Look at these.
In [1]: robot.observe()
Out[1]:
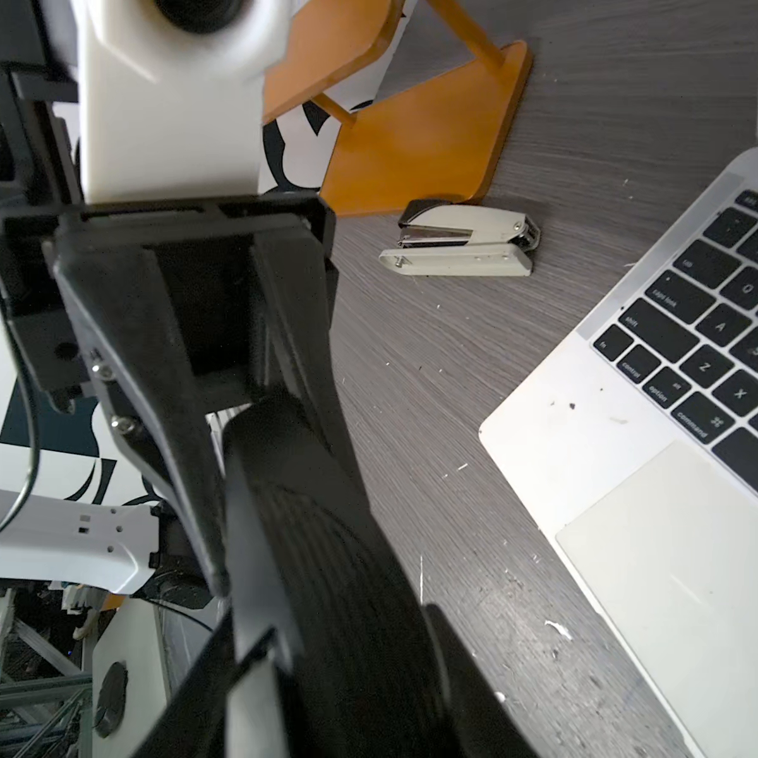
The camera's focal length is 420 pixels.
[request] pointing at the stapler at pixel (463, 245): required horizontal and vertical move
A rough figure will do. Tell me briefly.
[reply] About 0.10 metres to the right and 0.03 metres up.
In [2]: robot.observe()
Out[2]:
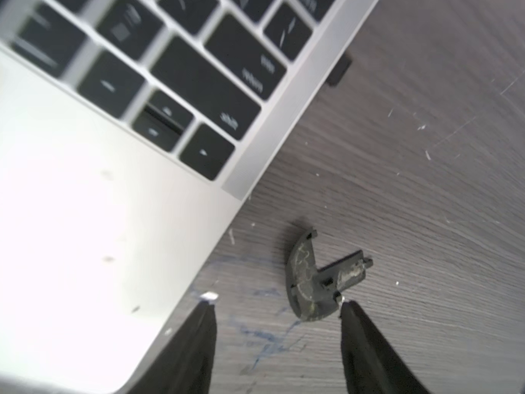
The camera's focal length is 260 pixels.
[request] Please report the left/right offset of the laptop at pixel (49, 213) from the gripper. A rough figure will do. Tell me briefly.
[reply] Roughly 0.08 metres to the left for the laptop at pixel (49, 213).
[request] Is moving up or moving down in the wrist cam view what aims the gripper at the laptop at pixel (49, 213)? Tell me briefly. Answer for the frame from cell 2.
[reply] It's up.
